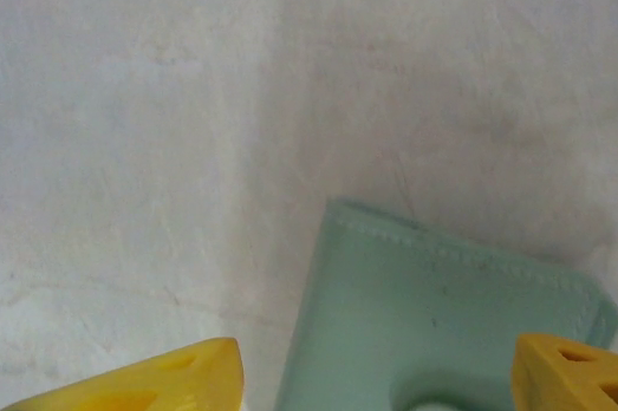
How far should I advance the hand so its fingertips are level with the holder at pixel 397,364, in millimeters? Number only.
19
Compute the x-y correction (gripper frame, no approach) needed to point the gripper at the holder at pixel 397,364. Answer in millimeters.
right by 6, then down by 21
